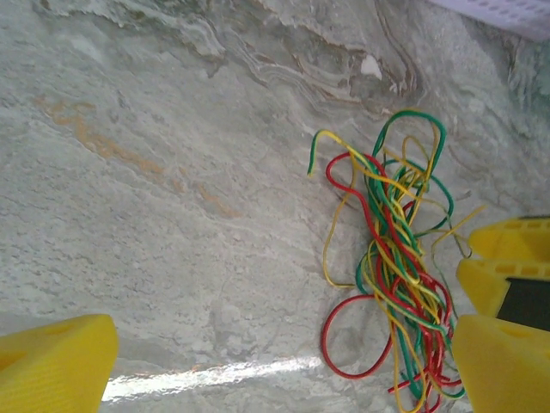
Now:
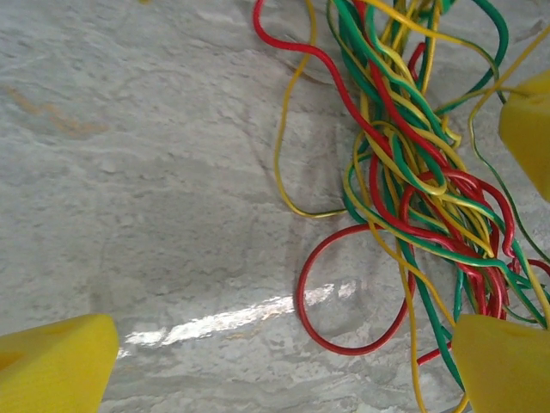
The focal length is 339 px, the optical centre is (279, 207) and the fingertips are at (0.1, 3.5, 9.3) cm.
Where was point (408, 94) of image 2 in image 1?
[402, 225]
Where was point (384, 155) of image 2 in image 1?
[386, 256]
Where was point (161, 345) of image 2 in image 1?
[240, 353]
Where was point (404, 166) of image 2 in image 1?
[399, 265]
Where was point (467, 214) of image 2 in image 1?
[426, 297]
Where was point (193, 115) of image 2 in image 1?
[286, 215]
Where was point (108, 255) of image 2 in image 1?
[225, 289]
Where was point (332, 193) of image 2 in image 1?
[350, 273]
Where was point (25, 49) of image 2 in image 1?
[212, 166]
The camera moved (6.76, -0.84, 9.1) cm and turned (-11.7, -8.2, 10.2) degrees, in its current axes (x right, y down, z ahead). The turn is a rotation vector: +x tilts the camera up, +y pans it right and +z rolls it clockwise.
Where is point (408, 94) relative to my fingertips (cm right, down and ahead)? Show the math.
In image 1: (402, 225)
Lens distortion: small
With the camera's turn undone = (402, 225) rotated by (11.7, 8.2, -10.2) degrees = (458, 126)
Parallax in x = 458 - 408 = 50 px
Pixels from centre = 458 - 279 = 179 px
Depth = (focal length * move right - pixels from centre * move ahead) / parallax = (339 * 6.76 - 179 * 9.1) / 50 = (2291.64 - 1628.9) / 50 = 662.74 / 50 = 13.3 cm
Right of the camera = (x - centre x) * depth / focal length = (408 - 279) * 13.3 / 339 = 5.1 cm
Down from the camera = (y - centre y) * depth / focal length = (94 - 207) * 13.3 / 339 = -4.4 cm
From the fingertips = (right, down, depth) - fingertips = (5.1, -4.4, 13.3) - (0.1, 3.5, 9.3) = (5.0, -7.9, 4.0) cm
Is that point where the fingertips would close? no
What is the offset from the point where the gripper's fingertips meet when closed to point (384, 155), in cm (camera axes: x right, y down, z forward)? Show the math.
In image 1: (386, 256)
Lens distortion: small
With the camera's turn undone = (386, 256) rotated by (11.7, 8.2, -10.2) degrees = (443, 162)
Parallax in x = 443 - 384 = 59 px
Pixels from centre = 443 - 279 = 164 px
Depth = (focal length * move right - pixels from centre * move ahead) / parallax = (339 * 6.76 - 164 * 9.1) / 59 = (2291.64 - 1492.4) / 59 = 799.24 / 59 = 13.5 cm
Right of the camera = (x - centre x) * depth / focal length = (384 - 279) * 13.5 / 339 = 4.2 cm
Down from the camera = (y - centre y) * depth / focal length = (155 - 207) * 13.5 / 339 = -2.1 cm
From the fingertips = (right, down, depth) - fingertips = (4.2, -2.1, 13.5) - (0.1, 3.5, 9.3) = (4.1, -5.6, 4.2) cm
Is that point where the fingertips would close? no
